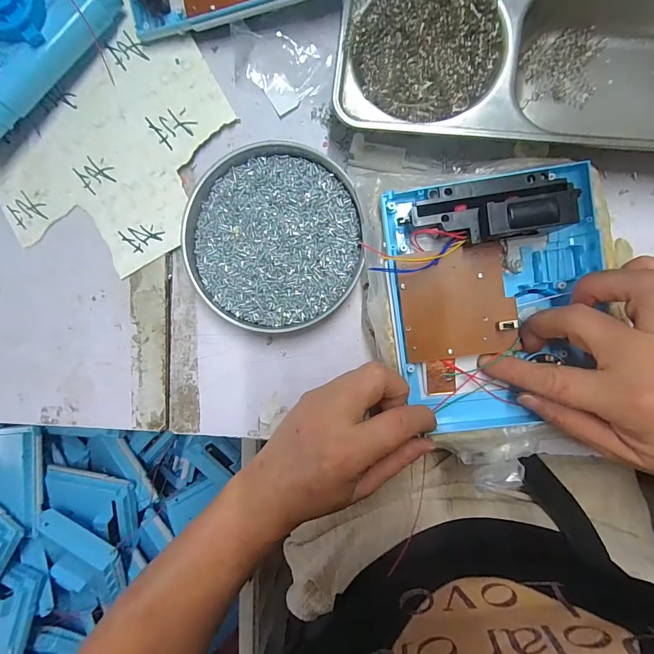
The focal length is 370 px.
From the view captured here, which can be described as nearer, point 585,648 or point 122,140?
point 585,648

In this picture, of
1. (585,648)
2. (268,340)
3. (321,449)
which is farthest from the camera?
(268,340)

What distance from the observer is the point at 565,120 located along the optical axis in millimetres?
268

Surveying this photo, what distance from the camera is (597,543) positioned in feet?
0.948

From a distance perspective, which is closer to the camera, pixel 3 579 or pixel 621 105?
pixel 621 105

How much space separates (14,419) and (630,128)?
21.06 inches

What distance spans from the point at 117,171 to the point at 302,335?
20.1cm

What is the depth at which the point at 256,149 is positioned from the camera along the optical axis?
0.281 m

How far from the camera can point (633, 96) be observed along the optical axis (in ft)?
0.876

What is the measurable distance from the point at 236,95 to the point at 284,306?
0.566 feet

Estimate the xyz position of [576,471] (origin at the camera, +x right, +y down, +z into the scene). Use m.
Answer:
(0.228, 0.132, 0.341)

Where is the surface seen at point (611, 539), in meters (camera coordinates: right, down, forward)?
(0.246, 0.184, 0.322)

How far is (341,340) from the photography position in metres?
0.296

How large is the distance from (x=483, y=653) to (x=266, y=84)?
1.241ft

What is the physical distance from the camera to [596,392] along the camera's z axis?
0.204m

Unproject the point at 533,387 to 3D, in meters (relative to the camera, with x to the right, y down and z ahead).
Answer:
(0.125, 0.036, 0.225)

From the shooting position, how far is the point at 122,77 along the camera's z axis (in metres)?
0.300

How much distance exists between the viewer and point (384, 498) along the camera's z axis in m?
0.350

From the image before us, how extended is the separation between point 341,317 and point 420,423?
0.344ft

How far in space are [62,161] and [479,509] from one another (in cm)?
45.4

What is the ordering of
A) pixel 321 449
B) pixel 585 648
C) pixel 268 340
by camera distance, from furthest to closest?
1. pixel 268 340
2. pixel 321 449
3. pixel 585 648

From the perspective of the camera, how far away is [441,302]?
24.9cm

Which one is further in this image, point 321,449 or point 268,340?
point 268,340
